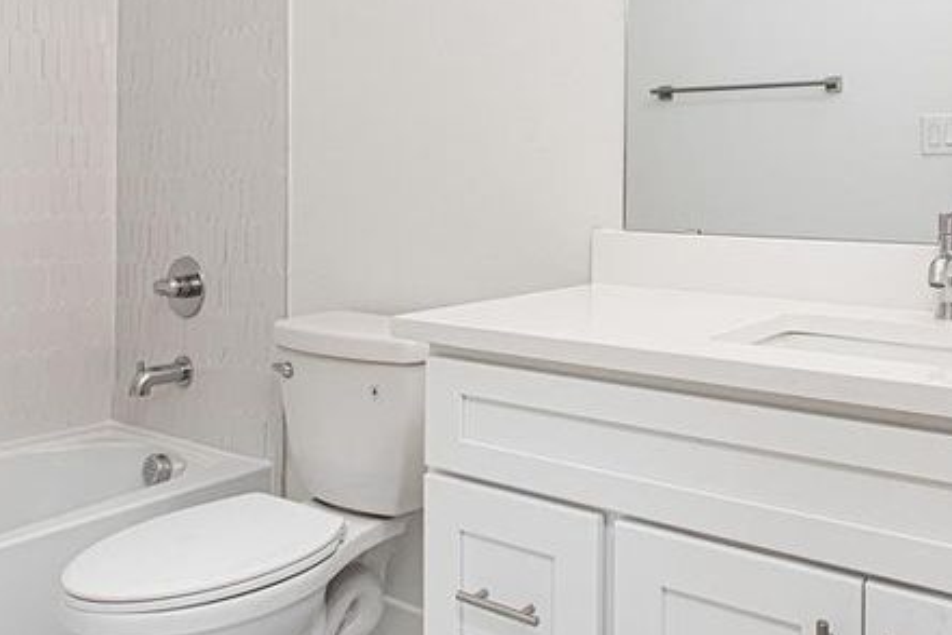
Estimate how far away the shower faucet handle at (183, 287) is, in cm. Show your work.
Endpoints: (157, 278), (198, 314)
True size ≈ 13.6 cm
Size in the image = √((198 − 157)² + (314 − 278)²) = 55 px
Focal length ≈ 960 px
Depth = focal length × true size ÷ size in the image = 960 × 13.6 ÷ 55 = 237.4 cm
